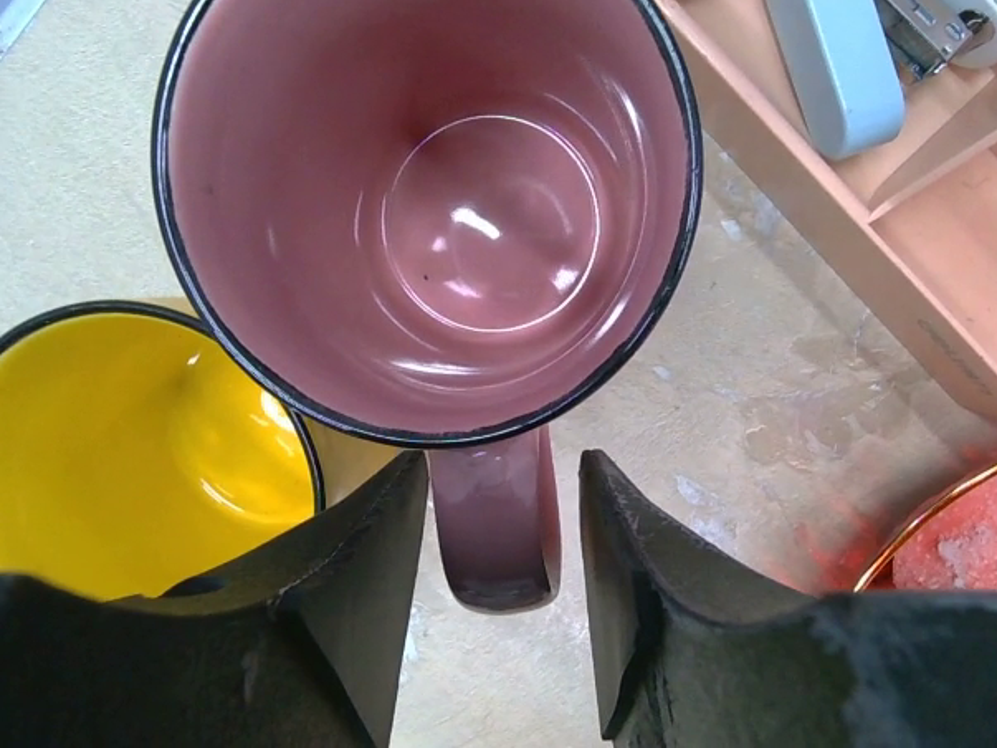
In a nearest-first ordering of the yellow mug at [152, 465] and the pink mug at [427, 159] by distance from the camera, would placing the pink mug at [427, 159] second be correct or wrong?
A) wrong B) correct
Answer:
A) wrong
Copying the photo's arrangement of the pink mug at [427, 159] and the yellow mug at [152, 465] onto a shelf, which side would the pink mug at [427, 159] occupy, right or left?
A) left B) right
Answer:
B) right
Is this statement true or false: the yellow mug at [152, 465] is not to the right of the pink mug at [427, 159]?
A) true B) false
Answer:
A) true
